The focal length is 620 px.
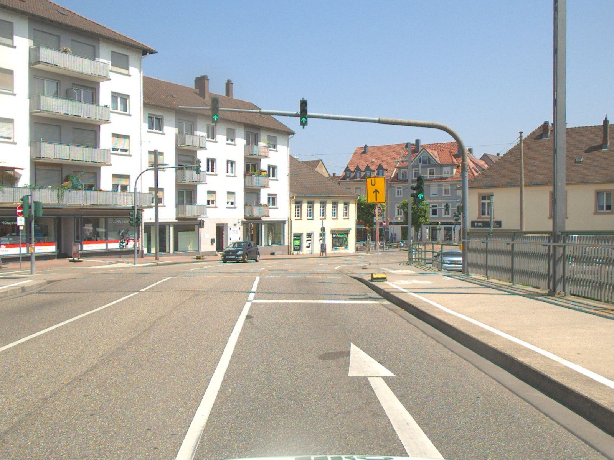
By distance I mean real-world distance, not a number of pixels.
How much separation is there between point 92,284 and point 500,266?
11.9m

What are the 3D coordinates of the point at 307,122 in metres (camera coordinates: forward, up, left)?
(21.63, 3.57, -0.03)

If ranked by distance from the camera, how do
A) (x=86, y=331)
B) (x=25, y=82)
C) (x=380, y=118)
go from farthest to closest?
(x=25, y=82) > (x=380, y=118) > (x=86, y=331)

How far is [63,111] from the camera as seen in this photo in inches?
1577

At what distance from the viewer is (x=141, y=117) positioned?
155ft

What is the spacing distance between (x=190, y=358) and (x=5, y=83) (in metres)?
36.2

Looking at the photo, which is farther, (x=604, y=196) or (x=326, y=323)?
(x=604, y=196)

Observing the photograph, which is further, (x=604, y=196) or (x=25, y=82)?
(x=604, y=196)

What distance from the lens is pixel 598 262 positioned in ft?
37.5

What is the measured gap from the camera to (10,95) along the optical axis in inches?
1502

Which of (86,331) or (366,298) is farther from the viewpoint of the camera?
(366,298)

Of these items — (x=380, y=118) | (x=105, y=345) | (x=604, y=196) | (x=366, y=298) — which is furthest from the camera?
(x=604, y=196)

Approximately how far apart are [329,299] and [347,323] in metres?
3.96

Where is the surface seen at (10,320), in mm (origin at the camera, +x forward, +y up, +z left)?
(11270, -1562, 5379)

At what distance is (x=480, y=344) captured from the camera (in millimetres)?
8165

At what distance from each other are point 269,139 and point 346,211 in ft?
52.4

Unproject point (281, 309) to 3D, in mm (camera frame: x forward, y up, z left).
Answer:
(12590, -1534, 529)

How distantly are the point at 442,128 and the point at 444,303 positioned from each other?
11238 mm

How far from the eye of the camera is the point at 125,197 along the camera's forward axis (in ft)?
144

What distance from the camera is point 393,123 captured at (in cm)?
2187

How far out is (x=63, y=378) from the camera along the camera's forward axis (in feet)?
21.3

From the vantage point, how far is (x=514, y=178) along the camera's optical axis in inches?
2177

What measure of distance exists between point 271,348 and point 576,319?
4853 millimetres
